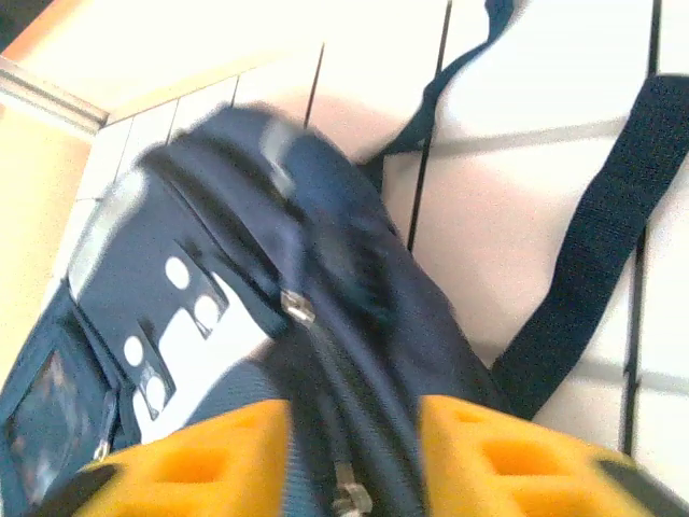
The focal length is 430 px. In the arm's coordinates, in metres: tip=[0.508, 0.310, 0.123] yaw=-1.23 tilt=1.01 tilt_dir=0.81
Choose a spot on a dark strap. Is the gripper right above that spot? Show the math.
Dark strap: pixel (618, 201)
Where the gripper would land: (507, 425)
Error right in the picture ~ 0.058 m
Error up in the picture ~ 0.079 m
Picture right, in the arm's axes = (cos(yaw), sin(yaw)) = (cos(-1.23), sin(-1.23)) = (0.334, -0.942)
Picture up, in the arm's axes = (-sin(yaw), cos(yaw)) = (0.942, 0.334)
Move = error right * picture right + error up * picture up = 0.058 * (0.334, -0.942) + 0.079 * (0.942, 0.334) = (0.094, -0.028) m
New position = tip + move = (0.508, 0.310) + (0.094, -0.028) = (0.602, 0.282) m
Distance to move = sqrt(0.094**2 + (-0.028)**2) = 0.098 m
Lined up (within 0.02 m)? 0.098 >= 0.02, so no
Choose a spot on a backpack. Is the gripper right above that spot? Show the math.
Backpack: pixel (242, 236)
Where the gripper would land: (507, 425)
Error right in the picture ~ -0.093 m
Error up in the picture ~ 0.088 m
Picture right, in the arm's axes = (cos(yaw), sin(yaw)) = (cos(-1.23), sin(-1.23)) = (0.334, -0.942)
Picture up, in the arm's axes = (-sin(yaw), cos(yaw)) = (0.942, 0.334)
Move = error right * picture right + error up * picture up = -0.093 * (0.334, -0.942) + 0.088 * (0.942, 0.334) = (0.052, 0.117) m
New position = tip + move = (0.508, 0.310) + (0.052, 0.117) = (0.560, 0.427) m
Distance to move = sqrt(0.052**2 + 0.117**2) = 0.128 m
Lined up (within 0.02 m)? 0.128 >= 0.02, so no
